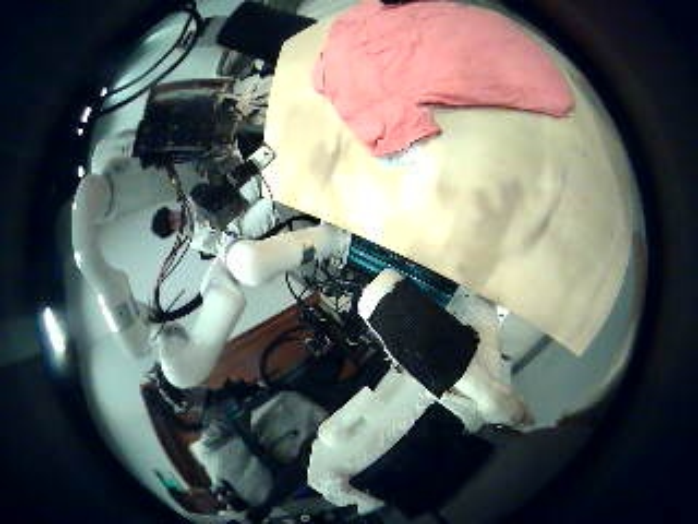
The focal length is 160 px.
Find the depth of the point at (x=278, y=383).
[a] 516 mm
[b] 726 mm

a

Depth estimate for the point at (x=256, y=370), please.
[a] 1167 mm
[b] 1874 mm
[c] 727 mm
[d] 3011 mm

a

Give me the depth of the point at (x=387, y=241).
[a] 381 mm
[b] 658 mm

a

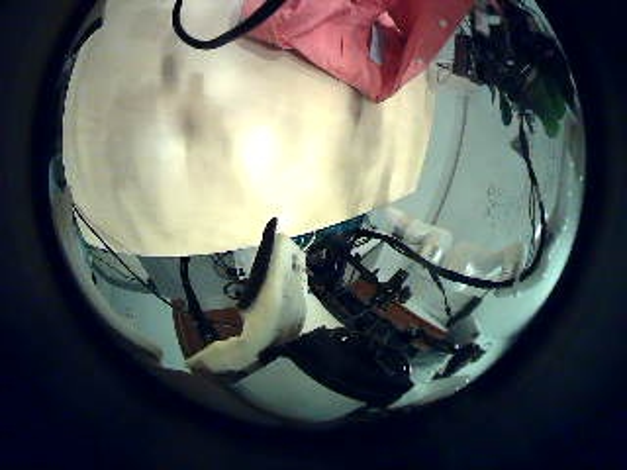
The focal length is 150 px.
Find the depth of the point at (x=210, y=245).
[a] 112 mm
[b] 332 mm
[c] 65 mm
[d] 193 mm

d

Depth estimate for the point at (x=375, y=40), please.
[a] 259 mm
[b] 460 mm

a

Give me the depth of the point at (x=381, y=55).
[a] 281 mm
[b] 74 mm
[c] 38 mm
[d] 145 mm

a

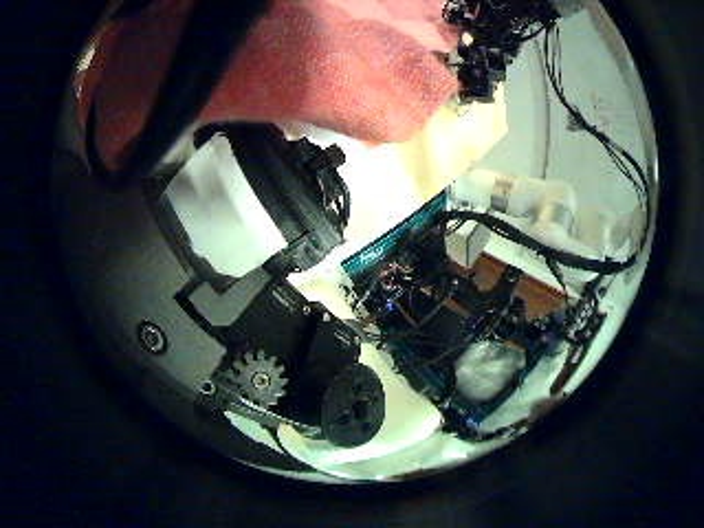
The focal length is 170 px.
Find the depth of the point at (x=394, y=262).
[a] 389 mm
[b] 822 mm
[c] 1736 mm
[d] 3669 mm

a

Depth estimate for the point at (x=386, y=245), please.
[a] 730 mm
[b] 359 mm
[c] 87 mm
[d] 177 mm

b

Give me the depth of the point at (x=403, y=229).
[a] 372 mm
[b] 212 mm
[c] 654 mm
[d] 120 mm

a

